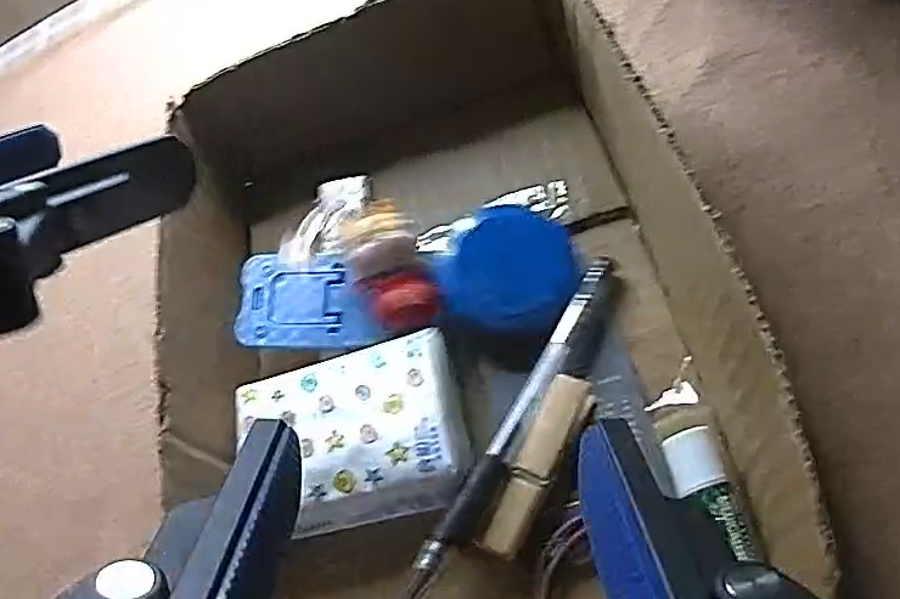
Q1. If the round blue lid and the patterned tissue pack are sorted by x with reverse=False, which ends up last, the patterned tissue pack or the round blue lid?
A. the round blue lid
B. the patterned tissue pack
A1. A.

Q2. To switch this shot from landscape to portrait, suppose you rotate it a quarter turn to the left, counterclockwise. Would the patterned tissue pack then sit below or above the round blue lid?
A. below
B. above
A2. A.

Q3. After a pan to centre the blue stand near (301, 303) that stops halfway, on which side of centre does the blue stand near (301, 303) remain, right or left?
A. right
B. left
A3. B.

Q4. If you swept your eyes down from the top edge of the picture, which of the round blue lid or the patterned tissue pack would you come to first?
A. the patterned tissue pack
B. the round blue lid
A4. B.

